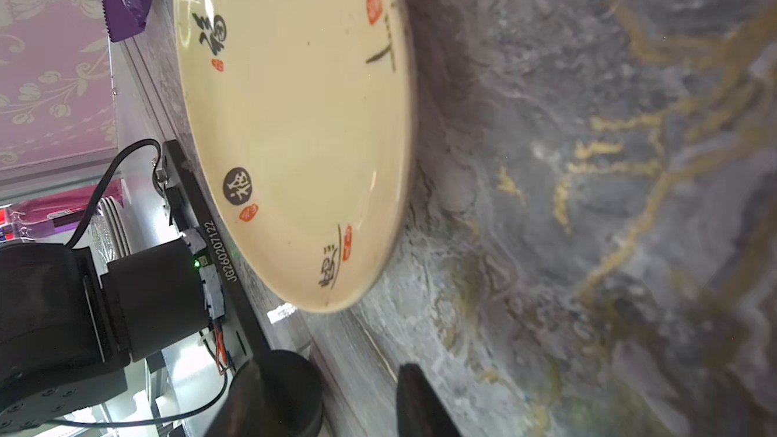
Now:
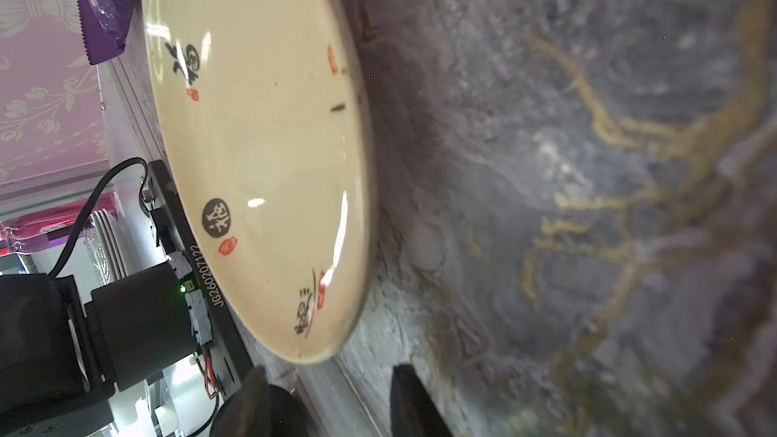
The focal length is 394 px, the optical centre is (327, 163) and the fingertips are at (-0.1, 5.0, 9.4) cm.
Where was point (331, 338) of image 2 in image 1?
[359, 283]
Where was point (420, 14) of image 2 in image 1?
out of view
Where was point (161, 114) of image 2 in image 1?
[185, 84]
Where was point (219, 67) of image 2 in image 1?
[246, 35]
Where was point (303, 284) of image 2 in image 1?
[327, 241]
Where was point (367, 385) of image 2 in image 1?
[389, 339]
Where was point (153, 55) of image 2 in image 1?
[181, 23]
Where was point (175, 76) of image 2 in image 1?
[200, 47]
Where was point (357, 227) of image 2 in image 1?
[391, 174]
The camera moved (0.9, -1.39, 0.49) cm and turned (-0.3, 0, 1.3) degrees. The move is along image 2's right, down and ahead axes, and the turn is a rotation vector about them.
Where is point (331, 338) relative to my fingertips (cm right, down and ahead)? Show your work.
Same point in image 1: (359, 283)
Lens distortion: small
Corrected for the turn = (359, 283) rotated by (0.3, 0, -1.3) degrees = (362, 280)
Parallax in y = 280 - 338 = -58 px
Pixels from centre = 280 - 163 = 117 px
Depth = (focal length * move down - pixels from centre * move ahead) / parallax = (394 * (-1.39) - 117 * 0.49) / (-58) = (-547.66 - 57.33) / (-58) = -604.99 / (-58) = 10.4 cm
Right of the camera ~ 0.1 cm
Down from the camera ~ 4.3 cm
Offset = (right, down, depth) - fingertips = (0.1, 4.3, 10.4) - (-0.1, 5.0, 9.4) = (0.2, -0.7, 1.0) cm
Between the fingers? maybe
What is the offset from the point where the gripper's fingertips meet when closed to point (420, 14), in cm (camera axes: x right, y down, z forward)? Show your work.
Same point in image 1: out of view, so can't triangulate
Estimated depth ~ 7.9 cm
Right of the camera ~ 1.8 cm
Down from the camera ~ -2.8 cm
Offset = (right, down, depth) - fingertips = (1.8, -2.8, 7.9) - (-0.1, 5.0, 9.4) = (1.9, -7.8, -1.5) cm
Between the fingers? no
